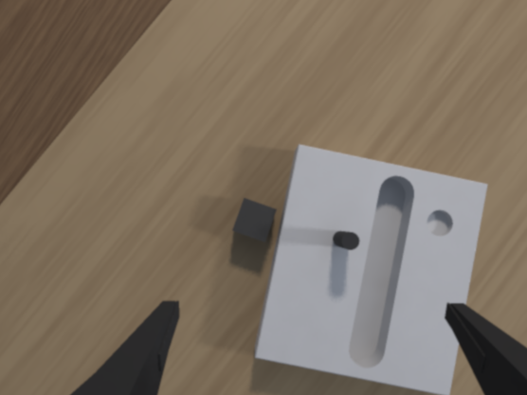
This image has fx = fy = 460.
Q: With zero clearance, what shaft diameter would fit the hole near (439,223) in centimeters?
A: 1.4
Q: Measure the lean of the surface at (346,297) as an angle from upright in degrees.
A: 90
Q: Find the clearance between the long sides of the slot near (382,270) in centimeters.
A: 1.9
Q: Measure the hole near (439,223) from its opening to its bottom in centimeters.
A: 0.5
